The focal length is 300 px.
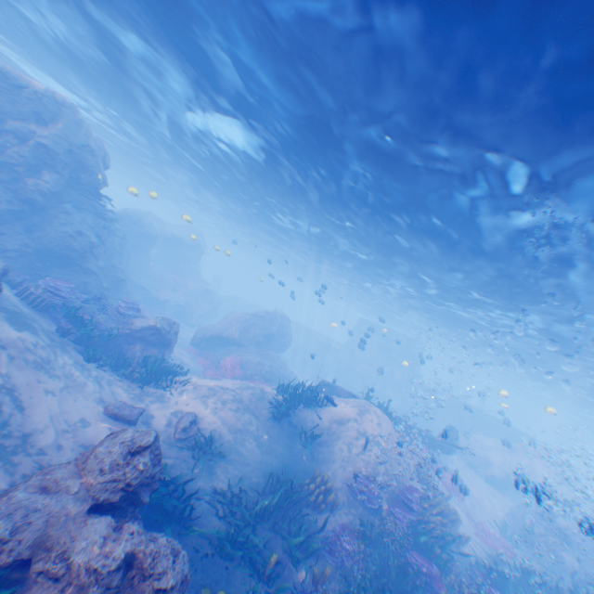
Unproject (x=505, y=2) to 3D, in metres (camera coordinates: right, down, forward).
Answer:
(3.88, -5.49, 5.54)

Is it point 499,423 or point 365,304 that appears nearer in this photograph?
point 499,423

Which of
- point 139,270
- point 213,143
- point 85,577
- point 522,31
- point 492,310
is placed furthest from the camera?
point 139,270

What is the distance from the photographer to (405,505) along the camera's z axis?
11031mm

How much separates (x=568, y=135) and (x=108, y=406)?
48.3ft

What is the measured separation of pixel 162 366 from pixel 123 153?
85.0 ft

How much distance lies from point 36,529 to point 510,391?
67.3 m

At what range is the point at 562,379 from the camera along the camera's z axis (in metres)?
28.6

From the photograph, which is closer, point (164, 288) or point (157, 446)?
point (157, 446)

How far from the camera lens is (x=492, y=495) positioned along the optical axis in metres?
22.0

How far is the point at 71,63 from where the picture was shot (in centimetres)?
1669

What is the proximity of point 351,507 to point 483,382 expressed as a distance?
65113 millimetres

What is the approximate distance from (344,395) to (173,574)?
13.7m

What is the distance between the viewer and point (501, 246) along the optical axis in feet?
42.4

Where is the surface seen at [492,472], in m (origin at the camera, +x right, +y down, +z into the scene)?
(16.13, 14.52, 24.52)

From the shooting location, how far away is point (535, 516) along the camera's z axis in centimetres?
1856

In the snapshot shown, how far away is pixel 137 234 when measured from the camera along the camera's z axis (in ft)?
87.4

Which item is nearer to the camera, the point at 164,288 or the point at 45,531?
the point at 45,531

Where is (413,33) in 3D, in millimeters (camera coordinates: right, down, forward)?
(2664, -6018, 6793)

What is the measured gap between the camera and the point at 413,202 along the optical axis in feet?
43.0

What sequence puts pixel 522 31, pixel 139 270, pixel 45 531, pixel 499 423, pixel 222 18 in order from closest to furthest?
pixel 45 531, pixel 522 31, pixel 222 18, pixel 139 270, pixel 499 423

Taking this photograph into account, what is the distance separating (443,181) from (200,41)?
984 centimetres

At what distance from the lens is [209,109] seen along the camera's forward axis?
1418 centimetres
